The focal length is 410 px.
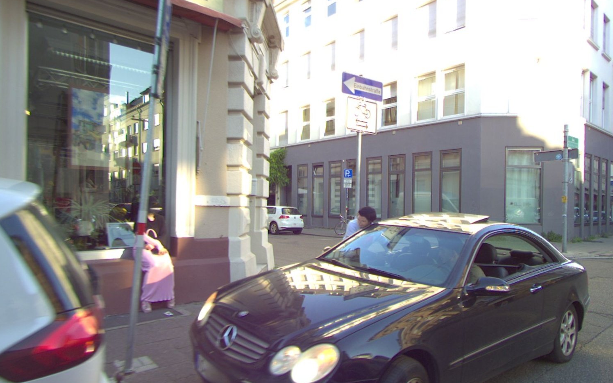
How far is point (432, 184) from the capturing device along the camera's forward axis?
18984 millimetres

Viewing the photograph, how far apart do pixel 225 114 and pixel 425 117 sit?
15.2 m

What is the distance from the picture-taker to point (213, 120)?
6058mm

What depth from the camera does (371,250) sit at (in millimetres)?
4413

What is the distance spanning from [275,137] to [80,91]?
22755mm

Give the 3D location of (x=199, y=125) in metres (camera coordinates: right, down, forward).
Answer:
(-1.55, -0.92, 5.88)

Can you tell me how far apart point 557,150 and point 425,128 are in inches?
241

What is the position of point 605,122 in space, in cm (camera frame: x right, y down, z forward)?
(1458, -322, 2023)

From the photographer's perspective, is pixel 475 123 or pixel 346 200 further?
pixel 346 200

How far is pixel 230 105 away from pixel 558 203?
1590 centimetres

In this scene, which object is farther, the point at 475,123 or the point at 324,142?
the point at 324,142

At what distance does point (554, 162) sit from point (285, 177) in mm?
15470

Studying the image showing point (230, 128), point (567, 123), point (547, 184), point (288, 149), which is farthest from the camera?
point (288, 149)

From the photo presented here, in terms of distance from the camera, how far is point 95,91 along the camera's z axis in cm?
559

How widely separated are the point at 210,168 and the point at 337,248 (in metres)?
2.80

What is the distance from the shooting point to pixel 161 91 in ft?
12.1

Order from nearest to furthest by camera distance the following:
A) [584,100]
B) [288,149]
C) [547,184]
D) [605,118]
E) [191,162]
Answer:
[191,162] → [547,184] → [584,100] → [605,118] → [288,149]

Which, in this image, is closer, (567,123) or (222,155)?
(222,155)

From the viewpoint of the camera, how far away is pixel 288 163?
26957 millimetres

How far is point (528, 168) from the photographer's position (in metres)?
17.5

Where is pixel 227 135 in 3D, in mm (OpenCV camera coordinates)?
(-1219, -823, 6219)

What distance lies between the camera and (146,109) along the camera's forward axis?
22.7 feet

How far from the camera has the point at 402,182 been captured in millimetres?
20903
